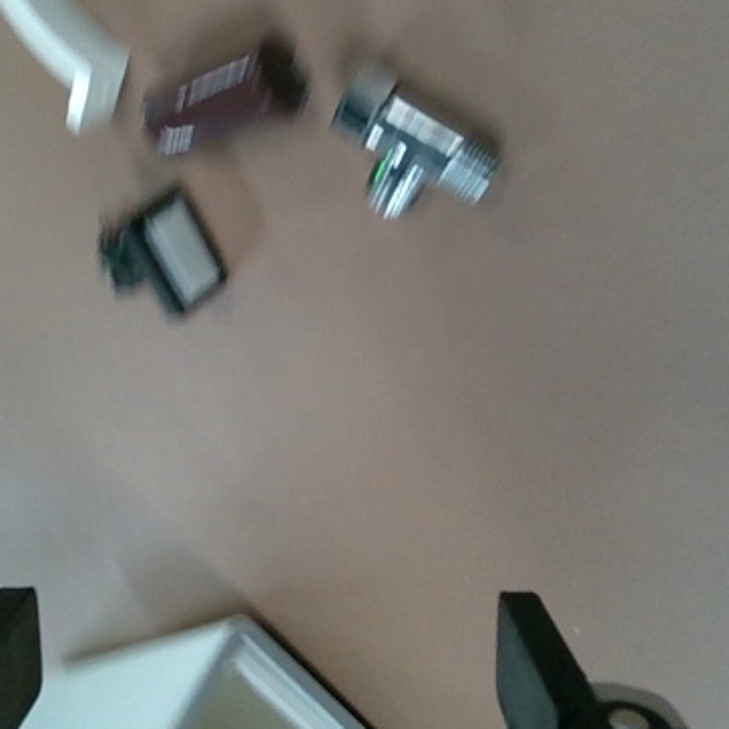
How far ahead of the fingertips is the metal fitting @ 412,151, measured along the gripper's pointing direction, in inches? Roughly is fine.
4 in
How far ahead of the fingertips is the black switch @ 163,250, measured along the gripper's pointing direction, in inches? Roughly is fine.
7 in
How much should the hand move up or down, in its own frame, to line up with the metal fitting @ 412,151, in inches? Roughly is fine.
5 in up
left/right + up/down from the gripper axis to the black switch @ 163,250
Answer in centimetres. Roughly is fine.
6 cm left, 9 cm up
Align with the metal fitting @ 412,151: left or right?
Right
